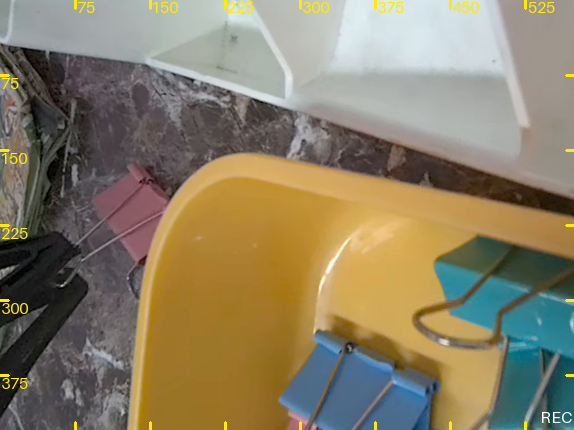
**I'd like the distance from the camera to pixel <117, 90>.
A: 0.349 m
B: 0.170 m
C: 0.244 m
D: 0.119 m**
A

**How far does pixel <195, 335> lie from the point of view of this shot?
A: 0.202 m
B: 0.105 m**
A

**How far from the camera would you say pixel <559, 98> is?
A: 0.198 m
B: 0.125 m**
B

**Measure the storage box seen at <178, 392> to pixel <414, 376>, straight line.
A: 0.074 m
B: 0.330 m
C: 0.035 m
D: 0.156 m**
A

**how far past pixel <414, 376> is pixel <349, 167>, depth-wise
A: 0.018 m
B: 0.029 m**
B

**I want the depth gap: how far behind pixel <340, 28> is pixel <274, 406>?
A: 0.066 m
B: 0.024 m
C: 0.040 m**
C

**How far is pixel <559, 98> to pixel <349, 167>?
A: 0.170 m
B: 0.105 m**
B

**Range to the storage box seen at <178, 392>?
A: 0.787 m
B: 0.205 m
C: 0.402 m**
B

